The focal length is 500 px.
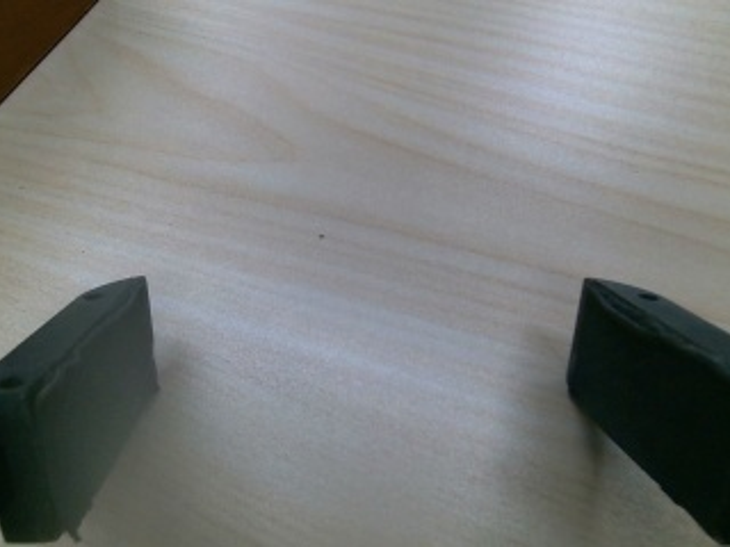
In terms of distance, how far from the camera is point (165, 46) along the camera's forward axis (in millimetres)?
147

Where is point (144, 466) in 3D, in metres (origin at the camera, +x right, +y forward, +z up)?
(-0.043, 0.093, -0.038)

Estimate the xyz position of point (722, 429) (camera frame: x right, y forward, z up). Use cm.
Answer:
(4.5, 6.6, -2.0)

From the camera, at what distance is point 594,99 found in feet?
0.491

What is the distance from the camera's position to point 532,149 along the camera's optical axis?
0.456 feet

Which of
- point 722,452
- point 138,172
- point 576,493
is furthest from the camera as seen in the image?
point 138,172

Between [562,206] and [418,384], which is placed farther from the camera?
[562,206]

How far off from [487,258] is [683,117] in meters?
0.078

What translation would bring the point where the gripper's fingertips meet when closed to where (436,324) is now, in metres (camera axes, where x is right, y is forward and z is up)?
(0.018, 0.000, -0.003)

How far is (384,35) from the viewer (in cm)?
15.6

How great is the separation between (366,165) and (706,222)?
0.087 meters

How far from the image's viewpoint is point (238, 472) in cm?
9.4

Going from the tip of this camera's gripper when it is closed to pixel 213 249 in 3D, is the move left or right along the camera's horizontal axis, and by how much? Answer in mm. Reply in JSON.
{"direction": "left", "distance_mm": 35}

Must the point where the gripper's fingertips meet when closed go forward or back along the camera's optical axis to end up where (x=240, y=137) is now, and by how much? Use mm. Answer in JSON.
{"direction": "forward", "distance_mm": 20}

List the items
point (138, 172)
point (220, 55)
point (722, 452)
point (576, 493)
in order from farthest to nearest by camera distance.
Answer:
point (220, 55), point (138, 172), point (576, 493), point (722, 452)

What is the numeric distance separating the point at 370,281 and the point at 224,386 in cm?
4.0

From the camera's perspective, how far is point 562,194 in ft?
0.435

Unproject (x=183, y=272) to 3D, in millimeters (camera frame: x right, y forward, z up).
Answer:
(-43, 113, 0)

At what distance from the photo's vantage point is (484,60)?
0.505 ft

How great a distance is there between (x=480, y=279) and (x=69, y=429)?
89 millimetres

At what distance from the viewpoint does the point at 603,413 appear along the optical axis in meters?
0.088

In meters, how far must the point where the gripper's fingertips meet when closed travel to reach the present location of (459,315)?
0.023

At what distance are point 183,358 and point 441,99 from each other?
3.96 inches

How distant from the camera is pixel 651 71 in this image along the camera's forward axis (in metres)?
0.157

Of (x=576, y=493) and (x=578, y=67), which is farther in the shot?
(x=578, y=67)

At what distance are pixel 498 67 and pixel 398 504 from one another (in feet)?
0.413
